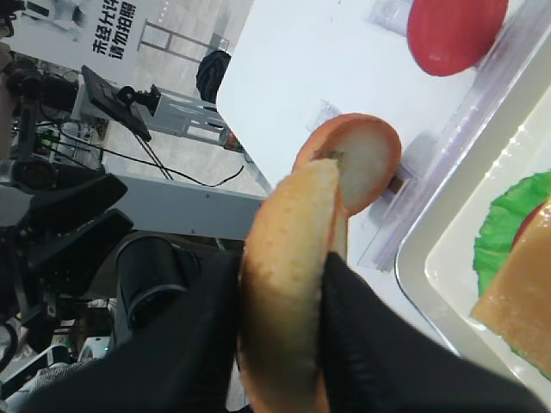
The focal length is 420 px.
Prompt: What's the z-distance of the point at x=492, y=149 from the camera? (Unit: centimeters) Roughly is fine.
Response: 30 cm

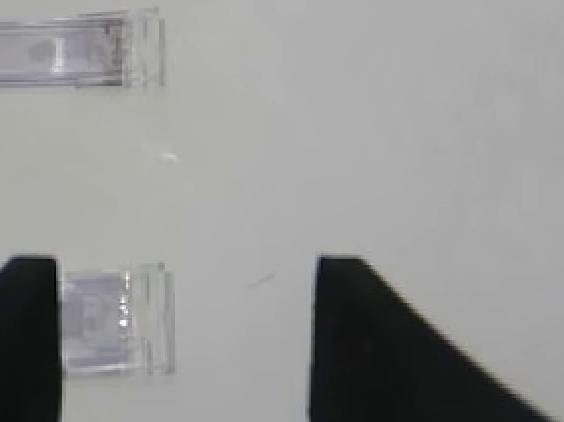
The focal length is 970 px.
Prompt: What's the z-distance of the point at x=363, y=190 from the camera? (Unit: centimeters) Roughly is fine.
Response: 38 cm

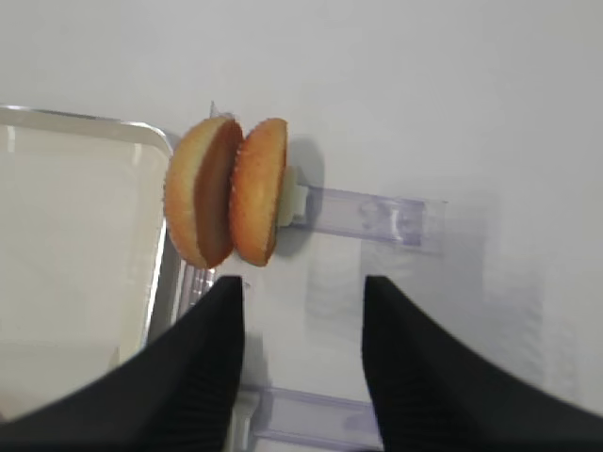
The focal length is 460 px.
Prompt: What's the z-distance of the point at x=213, y=121 from the camera? (Unit: centimeters) Roughly is fine.
Response: 27 cm

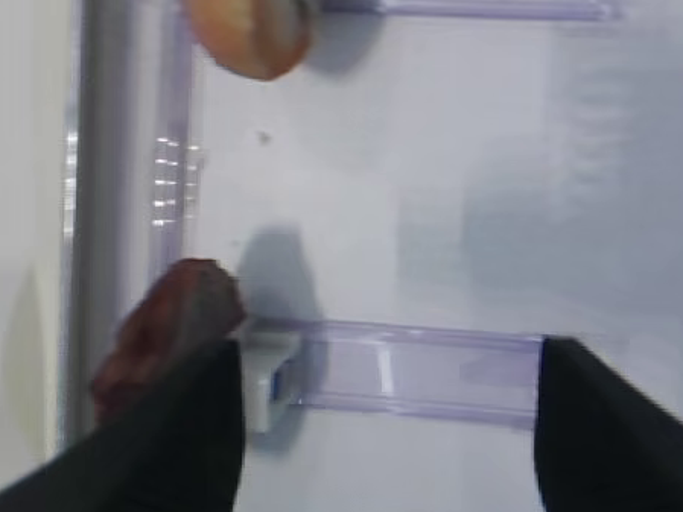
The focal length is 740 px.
Prompt: What's the z-distance of the point at x=412, y=210 from the camera? (Unit: centimeters) Roughly is fine.
Response: 27 cm

